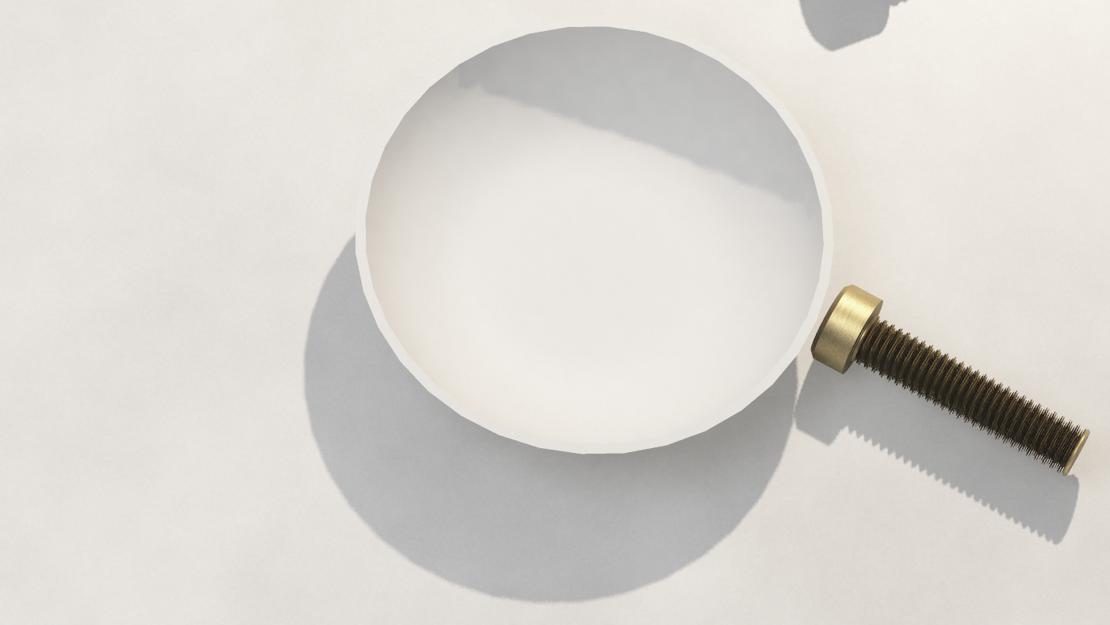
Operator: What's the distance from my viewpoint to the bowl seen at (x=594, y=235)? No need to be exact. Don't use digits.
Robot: One hundred nineteen centimetres
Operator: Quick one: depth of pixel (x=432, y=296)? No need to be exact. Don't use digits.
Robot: One hundred seventeen centimetres
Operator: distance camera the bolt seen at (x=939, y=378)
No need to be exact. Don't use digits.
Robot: One hundred sixteen centimetres
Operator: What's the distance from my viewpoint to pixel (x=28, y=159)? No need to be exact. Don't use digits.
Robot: One hundred twenty centimetres
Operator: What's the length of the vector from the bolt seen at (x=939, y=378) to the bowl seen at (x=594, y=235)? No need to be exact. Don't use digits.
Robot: Eleven centimetres
